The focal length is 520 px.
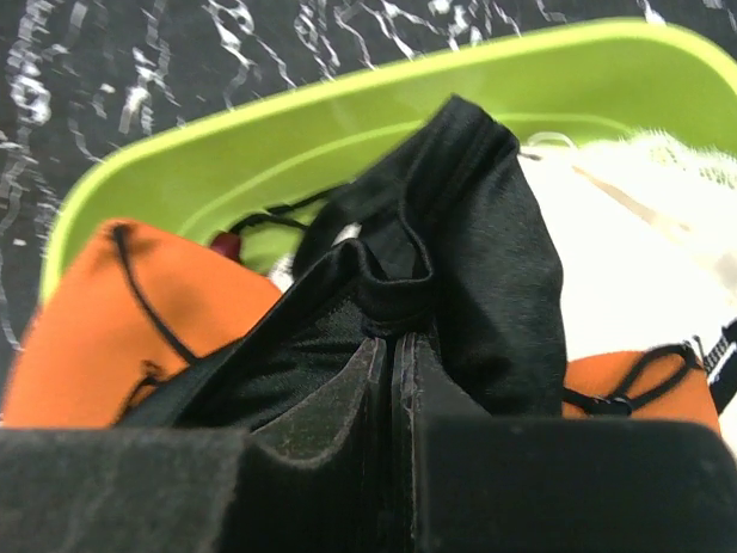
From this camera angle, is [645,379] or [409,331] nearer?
[409,331]

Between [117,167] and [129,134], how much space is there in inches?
4.53

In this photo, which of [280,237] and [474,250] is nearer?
[474,250]

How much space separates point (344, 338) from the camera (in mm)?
146

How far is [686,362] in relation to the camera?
180 millimetres

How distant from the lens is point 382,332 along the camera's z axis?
0.140 meters

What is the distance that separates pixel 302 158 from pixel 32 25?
28.3 centimetres

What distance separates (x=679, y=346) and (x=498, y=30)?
0.236 m

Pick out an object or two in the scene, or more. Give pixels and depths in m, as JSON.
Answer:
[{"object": "green bin", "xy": [584, 65], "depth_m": 0.235}]

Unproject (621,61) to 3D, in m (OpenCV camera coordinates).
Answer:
(0.116, -0.099, 0.227)

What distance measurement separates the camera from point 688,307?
7.37 inches

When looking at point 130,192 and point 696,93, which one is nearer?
point 696,93

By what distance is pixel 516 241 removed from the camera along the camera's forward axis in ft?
0.537

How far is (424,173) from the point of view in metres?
0.171

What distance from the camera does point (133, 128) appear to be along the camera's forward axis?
1.258ft

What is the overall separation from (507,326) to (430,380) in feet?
0.193

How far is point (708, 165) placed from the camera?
201 mm

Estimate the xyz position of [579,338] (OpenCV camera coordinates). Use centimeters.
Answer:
(8.0, 2.4, 18.9)
